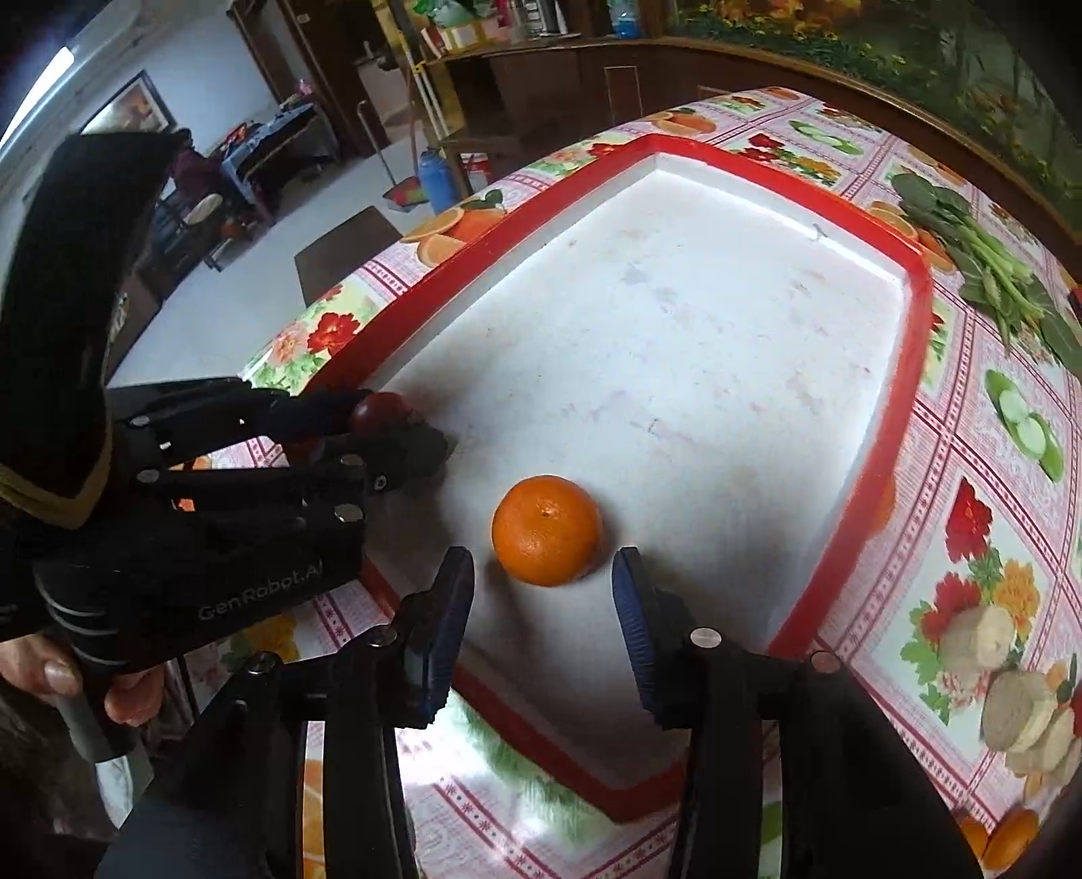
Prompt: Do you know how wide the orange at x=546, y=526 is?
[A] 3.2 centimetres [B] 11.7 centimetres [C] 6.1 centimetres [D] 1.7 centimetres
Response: [A]

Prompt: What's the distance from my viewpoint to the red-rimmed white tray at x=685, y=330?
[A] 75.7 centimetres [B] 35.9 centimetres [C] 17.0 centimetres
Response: [C]

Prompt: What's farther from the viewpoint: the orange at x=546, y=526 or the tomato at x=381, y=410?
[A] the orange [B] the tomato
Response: [B]

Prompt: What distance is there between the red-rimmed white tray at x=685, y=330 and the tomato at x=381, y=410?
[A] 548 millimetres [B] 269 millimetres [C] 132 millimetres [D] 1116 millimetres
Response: [C]

